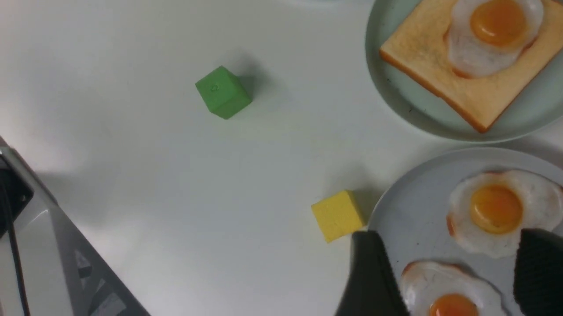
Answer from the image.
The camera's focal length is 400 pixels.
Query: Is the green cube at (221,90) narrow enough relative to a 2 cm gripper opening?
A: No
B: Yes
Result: A: No
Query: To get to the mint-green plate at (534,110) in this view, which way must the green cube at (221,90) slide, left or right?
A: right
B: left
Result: A: right
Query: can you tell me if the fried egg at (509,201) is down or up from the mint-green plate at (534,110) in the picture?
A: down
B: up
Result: A: down
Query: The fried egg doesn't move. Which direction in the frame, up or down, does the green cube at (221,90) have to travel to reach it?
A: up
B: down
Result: B: down
